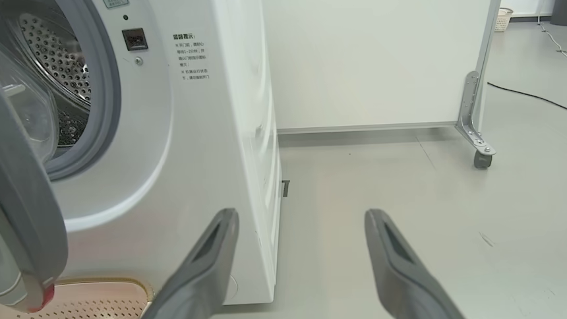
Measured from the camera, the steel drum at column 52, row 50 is 29.1 inches away.
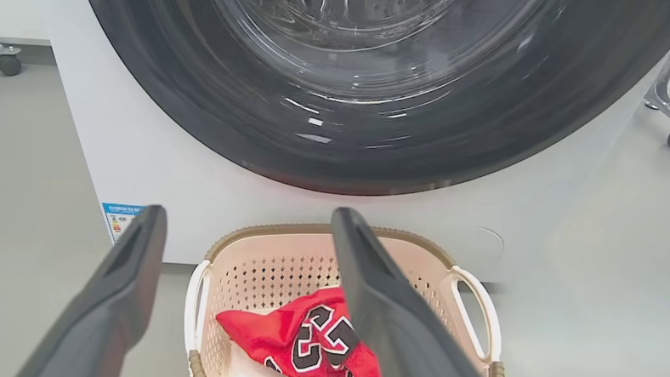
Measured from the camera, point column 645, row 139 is 44.2 inches away.
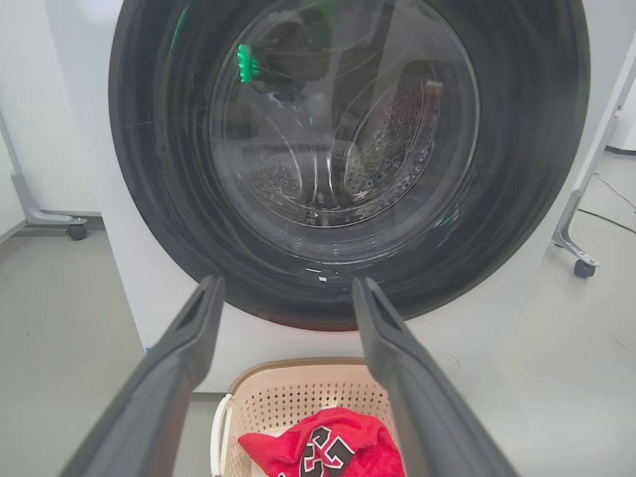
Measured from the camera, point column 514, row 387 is 25.7 inches away.
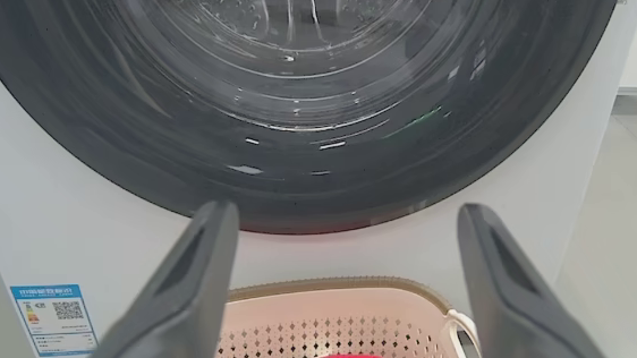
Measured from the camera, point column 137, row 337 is 3.0 inches away.
